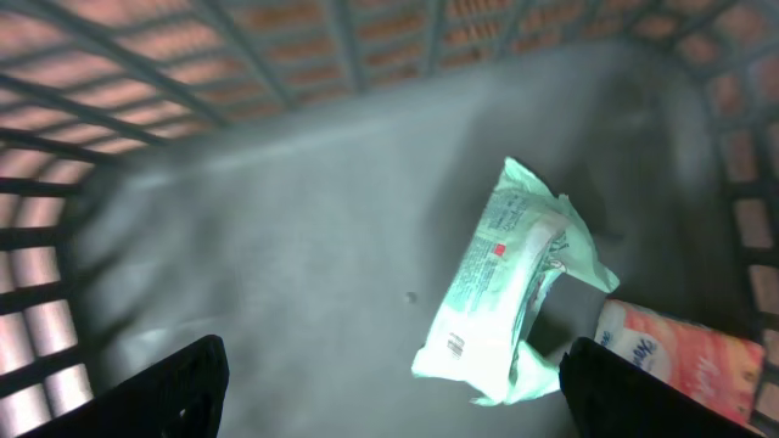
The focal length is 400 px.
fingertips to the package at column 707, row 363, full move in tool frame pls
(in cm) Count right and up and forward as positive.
+15.9, -7.9, +7.5
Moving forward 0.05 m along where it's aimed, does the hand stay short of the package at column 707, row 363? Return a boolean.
true
